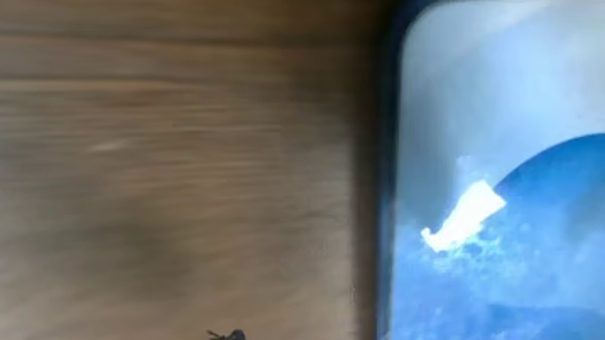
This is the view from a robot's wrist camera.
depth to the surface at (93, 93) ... 3.4 inches
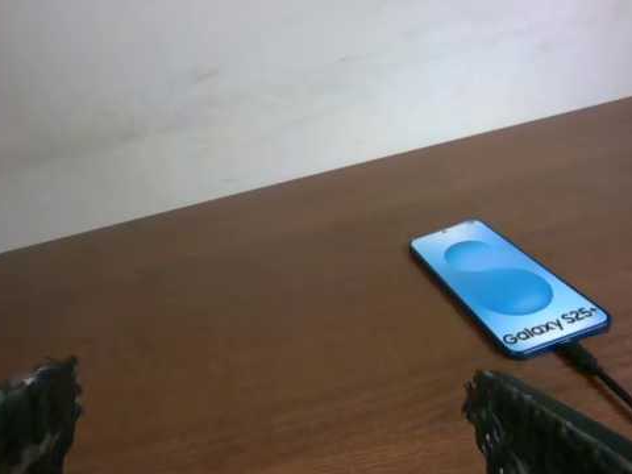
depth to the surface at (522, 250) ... 14.9 inches
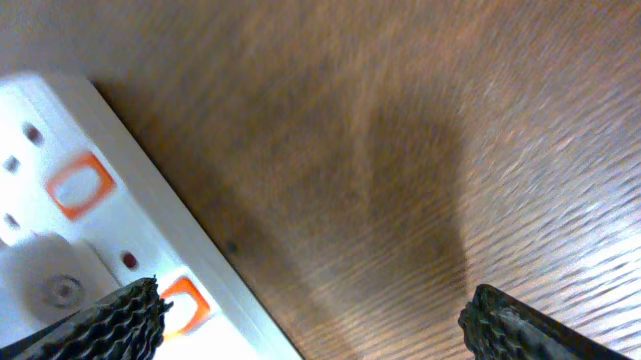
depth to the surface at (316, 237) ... 4.5 inches
